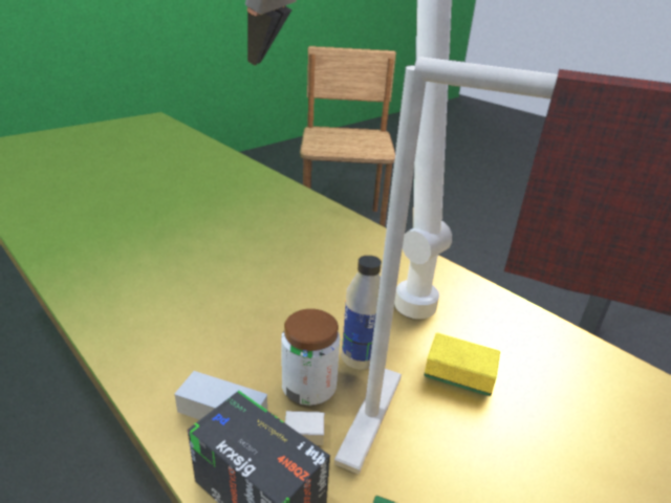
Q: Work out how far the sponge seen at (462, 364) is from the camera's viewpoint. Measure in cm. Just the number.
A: 65.8
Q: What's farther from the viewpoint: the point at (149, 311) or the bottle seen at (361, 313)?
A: point at (149, 311)
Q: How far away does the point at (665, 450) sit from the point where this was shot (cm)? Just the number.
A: 60.1
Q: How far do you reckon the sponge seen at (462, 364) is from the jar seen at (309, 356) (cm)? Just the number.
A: 21.4
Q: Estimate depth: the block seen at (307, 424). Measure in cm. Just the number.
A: 57.8
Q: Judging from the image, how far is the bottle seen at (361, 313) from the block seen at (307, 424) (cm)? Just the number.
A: 15.1
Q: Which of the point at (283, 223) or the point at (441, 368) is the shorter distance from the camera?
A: point at (441, 368)
